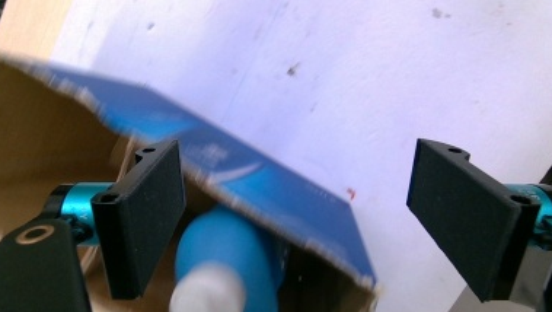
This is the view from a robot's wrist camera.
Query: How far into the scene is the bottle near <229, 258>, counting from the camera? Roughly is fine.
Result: 6 in
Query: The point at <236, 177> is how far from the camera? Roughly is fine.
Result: 8 in
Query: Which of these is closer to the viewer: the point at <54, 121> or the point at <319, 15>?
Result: The point at <54, 121>
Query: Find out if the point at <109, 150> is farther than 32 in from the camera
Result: Nope
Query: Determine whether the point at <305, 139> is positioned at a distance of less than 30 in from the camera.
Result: Yep
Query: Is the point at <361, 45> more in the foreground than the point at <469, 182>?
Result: Nope
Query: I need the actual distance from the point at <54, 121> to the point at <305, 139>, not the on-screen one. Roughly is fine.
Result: 9 in
